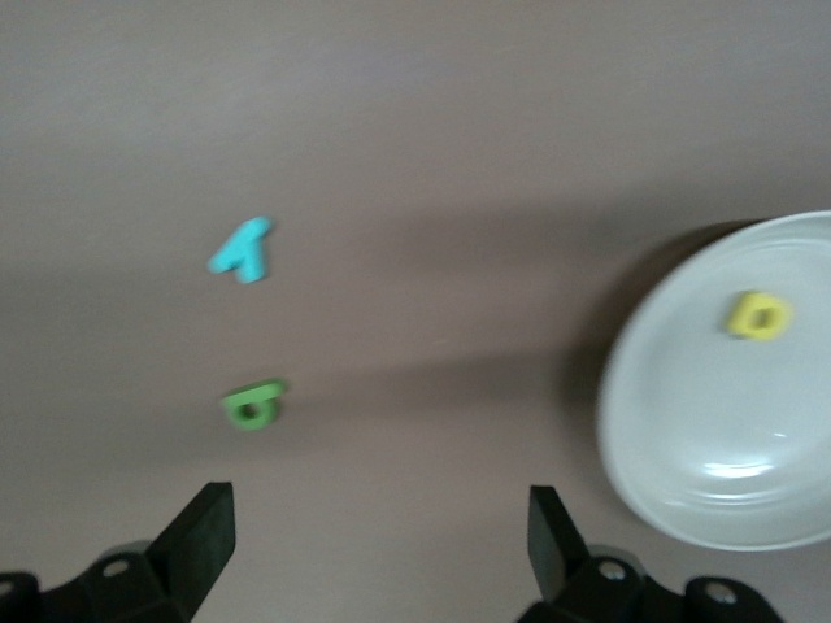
Compared with the fingertips, the beige plate seen at [688, 441] sits off to the side by 170 mm right.
Measured along the approach axis, the fingertips are short of the beige plate seen at [688, 441] by 124 mm.
